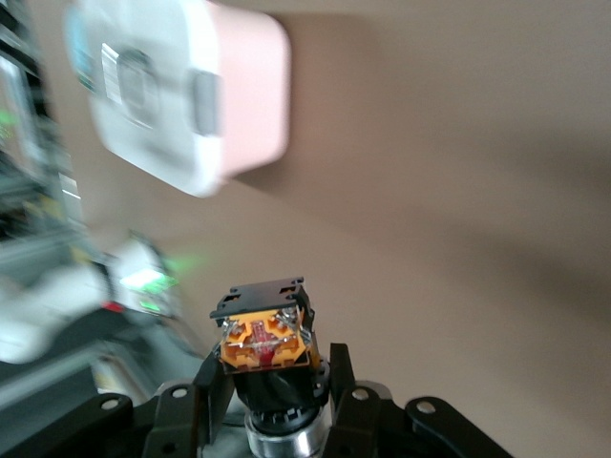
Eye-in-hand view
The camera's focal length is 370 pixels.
In terms of distance to the camera, which is greater: point 324,152 or point 176,213?
point 176,213

Point 299,202 is how far from the camera in inches? Number only.
21.4

Which is the closer of the two, point 272,163 or point 368,57?
point 368,57

Point 179,336 — depth in inches? Number only.
40.5

